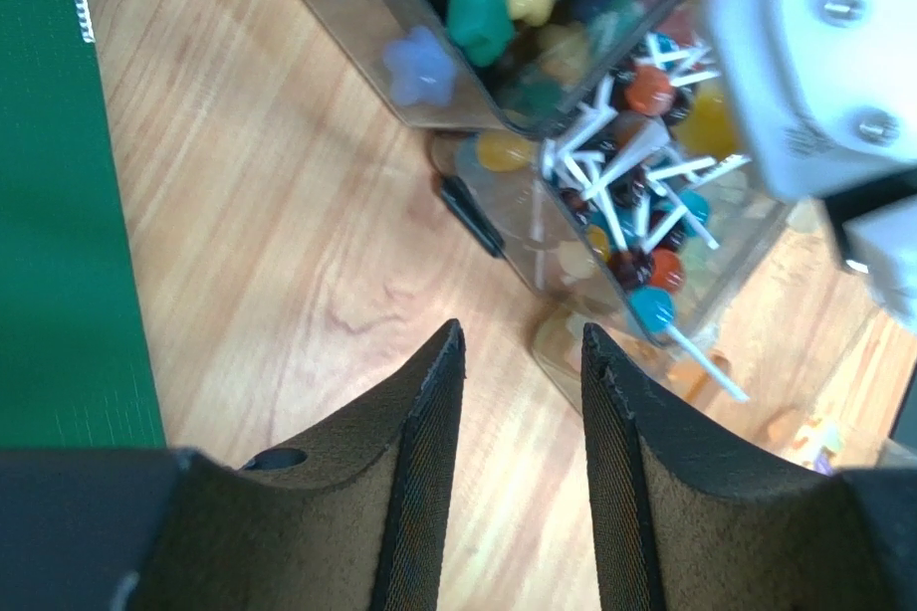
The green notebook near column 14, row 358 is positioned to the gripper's left.
